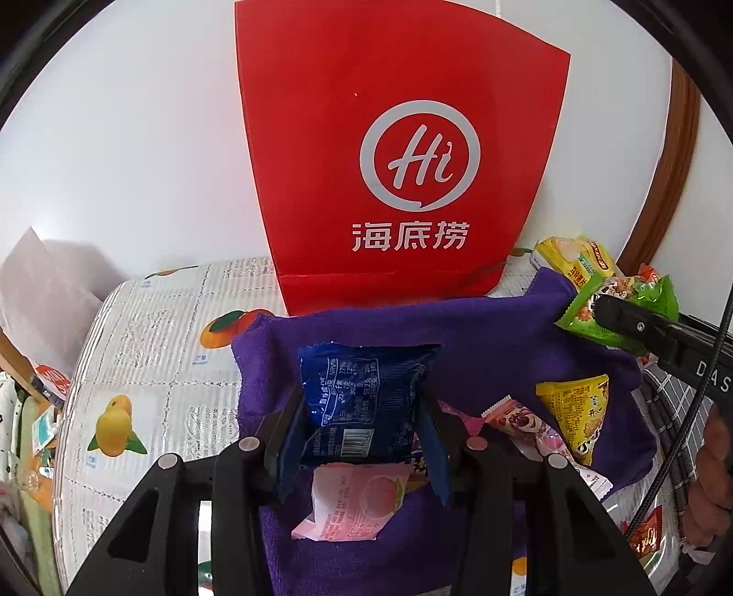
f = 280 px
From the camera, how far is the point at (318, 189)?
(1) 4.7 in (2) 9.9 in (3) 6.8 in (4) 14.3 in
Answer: 3
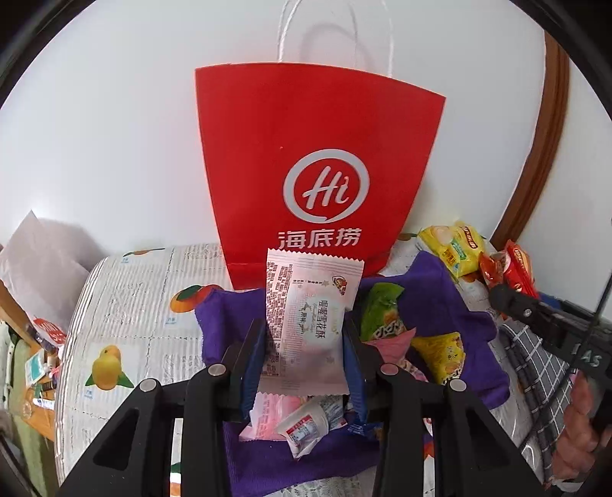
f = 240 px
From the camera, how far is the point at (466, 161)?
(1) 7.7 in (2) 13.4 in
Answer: 2
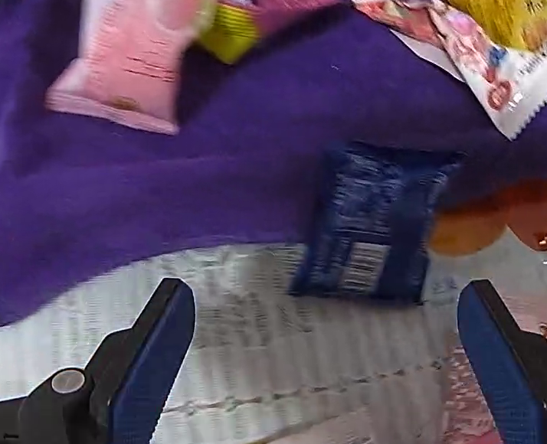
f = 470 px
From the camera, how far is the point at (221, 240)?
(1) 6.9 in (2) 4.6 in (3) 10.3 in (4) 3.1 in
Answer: 1
